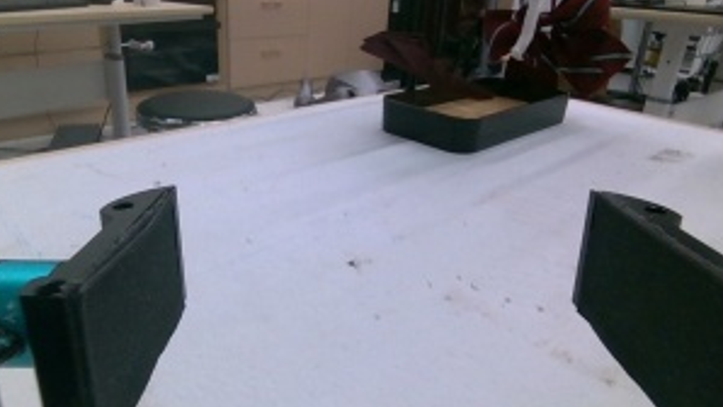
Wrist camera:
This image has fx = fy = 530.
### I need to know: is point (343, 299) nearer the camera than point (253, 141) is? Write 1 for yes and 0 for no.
1

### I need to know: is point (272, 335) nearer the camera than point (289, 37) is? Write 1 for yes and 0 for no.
1

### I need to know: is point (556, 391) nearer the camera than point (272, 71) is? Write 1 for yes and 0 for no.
1

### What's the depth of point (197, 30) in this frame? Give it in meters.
2.693

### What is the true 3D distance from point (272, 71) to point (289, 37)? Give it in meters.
0.226

